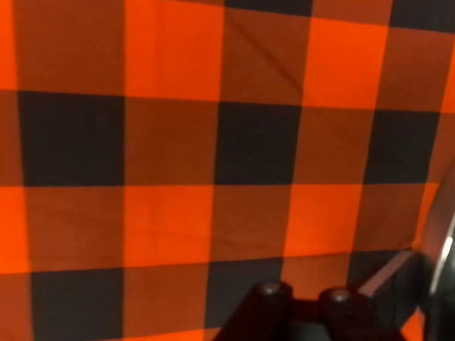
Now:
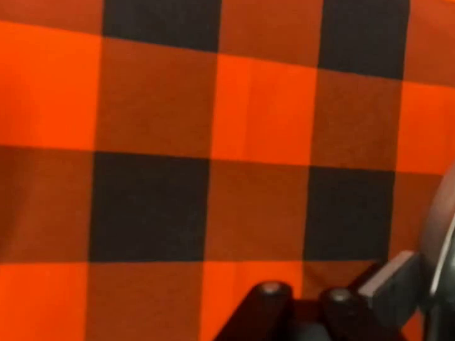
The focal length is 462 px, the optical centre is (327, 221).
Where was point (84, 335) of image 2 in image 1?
[13, 53]
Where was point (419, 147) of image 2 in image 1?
out of view
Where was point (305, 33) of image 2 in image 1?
out of view
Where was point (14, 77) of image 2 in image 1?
out of view
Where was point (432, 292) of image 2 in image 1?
on the gripper
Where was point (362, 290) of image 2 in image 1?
on the gripper
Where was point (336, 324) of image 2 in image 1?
on the gripper
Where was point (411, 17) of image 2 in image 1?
out of view
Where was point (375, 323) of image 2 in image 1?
on the gripper
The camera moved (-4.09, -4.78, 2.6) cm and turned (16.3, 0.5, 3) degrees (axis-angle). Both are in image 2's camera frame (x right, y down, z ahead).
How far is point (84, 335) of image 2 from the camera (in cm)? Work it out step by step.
Match in image 1: (13, 53)
Lens distortion: small
Without the rotation = (13, 53) rotated by (-16.3, -0.5, -3) degrees = (20, 206)
Shift in y = 206 − 335 = -129 px
Pixels from centre = 206 − 221 = -15 px
Depth = (focal length × move down − pixels from centre × move ahead) / shift = (462 × (-4.78) − (-15) × 2.6) / (-129) = (-2208.36 − (-39)) / (-129) = -2169.36 / (-129) = 16.8 cm
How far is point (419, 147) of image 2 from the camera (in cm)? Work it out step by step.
Match in image 1: out of view, so can't triangulate
Estimated depth ≈ 21.1 cm
